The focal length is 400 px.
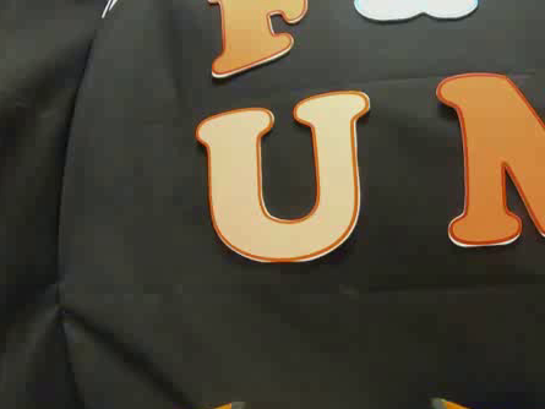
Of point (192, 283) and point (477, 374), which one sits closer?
point (477, 374)

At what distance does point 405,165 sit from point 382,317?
287mm

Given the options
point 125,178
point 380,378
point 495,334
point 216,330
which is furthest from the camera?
point 125,178

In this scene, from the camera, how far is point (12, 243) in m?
0.618

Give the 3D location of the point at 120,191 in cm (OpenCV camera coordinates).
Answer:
(-31.0, -3.5, 75.7)

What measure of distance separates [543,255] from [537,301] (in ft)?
0.290

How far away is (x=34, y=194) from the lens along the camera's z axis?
686 mm

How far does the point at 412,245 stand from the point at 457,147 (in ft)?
0.642

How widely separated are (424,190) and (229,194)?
0.341m

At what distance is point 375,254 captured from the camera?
0.611 meters

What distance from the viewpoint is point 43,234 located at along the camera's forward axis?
2.287 feet

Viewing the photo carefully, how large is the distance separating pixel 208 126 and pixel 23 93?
410 millimetres

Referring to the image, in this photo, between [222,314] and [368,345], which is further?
[222,314]

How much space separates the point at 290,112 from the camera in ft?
2.285

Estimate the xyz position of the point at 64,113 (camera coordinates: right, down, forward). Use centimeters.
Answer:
(-47.3, -24.0, 77.7)

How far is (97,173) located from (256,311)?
0.459 meters

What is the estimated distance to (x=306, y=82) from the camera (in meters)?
0.694

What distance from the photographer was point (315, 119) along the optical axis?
67.2 cm

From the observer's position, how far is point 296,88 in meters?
0.699

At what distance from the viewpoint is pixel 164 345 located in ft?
2.281

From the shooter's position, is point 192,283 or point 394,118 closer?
point 394,118

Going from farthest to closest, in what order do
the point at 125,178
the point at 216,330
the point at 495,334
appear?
the point at 125,178 → the point at 216,330 → the point at 495,334

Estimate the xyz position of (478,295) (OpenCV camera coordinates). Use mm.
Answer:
(324, 161, 544)
